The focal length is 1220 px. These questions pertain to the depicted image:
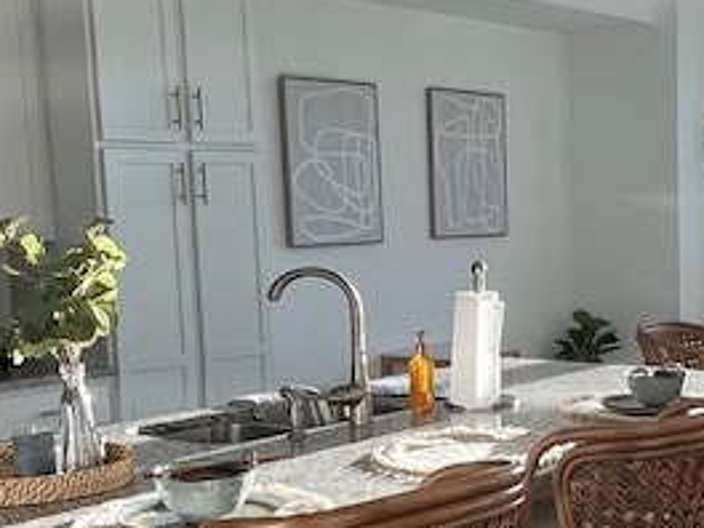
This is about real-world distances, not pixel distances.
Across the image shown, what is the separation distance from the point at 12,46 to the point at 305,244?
1.65 meters

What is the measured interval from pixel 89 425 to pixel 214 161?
2.54m

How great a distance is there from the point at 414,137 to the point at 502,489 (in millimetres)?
4692

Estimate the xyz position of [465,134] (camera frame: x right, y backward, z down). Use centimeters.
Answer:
(60, -648, -68)

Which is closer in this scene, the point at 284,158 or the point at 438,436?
the point at 438,436

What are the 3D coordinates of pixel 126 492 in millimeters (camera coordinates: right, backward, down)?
(-390, -2180, 401)

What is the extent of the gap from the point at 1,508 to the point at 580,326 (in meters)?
5.19

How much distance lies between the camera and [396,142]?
6152 millimetres

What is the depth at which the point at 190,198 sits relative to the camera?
4.64 meters

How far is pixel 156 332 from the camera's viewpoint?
14.8 ft

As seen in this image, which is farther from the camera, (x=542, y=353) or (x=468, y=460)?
(x=542, y=353)

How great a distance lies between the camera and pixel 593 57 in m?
6.99

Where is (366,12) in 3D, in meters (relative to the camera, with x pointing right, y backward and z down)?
(0.08, -6.00, -1.20)

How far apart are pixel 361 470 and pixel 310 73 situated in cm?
372

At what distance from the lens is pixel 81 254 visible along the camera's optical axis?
2.19m

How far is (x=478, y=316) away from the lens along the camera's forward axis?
283cm

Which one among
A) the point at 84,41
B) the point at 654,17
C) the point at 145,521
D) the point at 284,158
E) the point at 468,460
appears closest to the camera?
the point at 145,521

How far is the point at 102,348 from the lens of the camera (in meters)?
4.43

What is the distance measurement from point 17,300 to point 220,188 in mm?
829

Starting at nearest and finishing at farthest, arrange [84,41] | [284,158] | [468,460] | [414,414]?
[468,460]
[414,414]
[84,41]
[284,158]

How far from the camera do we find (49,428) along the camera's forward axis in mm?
2380

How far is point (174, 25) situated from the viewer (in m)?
4.59

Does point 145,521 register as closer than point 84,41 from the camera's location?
Yes
